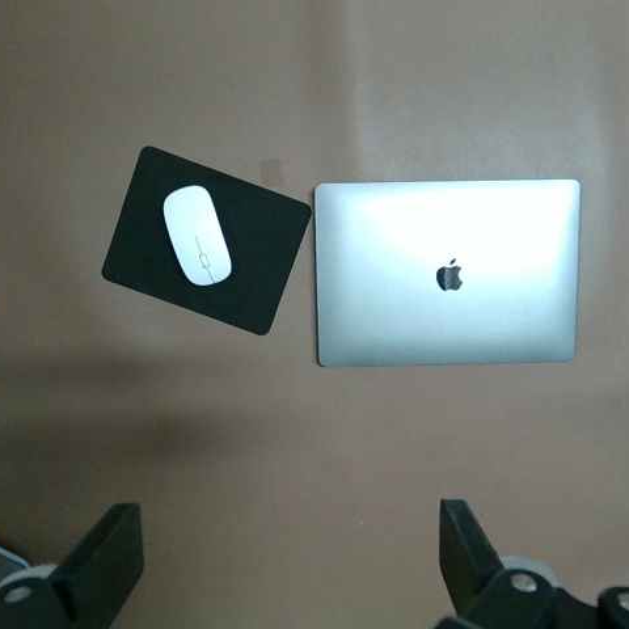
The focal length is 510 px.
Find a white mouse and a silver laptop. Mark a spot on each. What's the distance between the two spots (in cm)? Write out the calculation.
White mouse: at (191, 219), depth ≈ 56.4 cm
Silver laptop: at (442, 271), depth ≈ 58.6 cm
Difference across the image ≈ 28.9 cm
Depth difference = 58.6 - 56.4 = 2.2 cm
Straight-line distance = √(difference across the image² + depth difference²) = √(28.9² + 2.2²) = 29.0 cm
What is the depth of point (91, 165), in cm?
57.8
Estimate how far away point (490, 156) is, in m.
0.578
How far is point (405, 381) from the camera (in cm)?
60.8
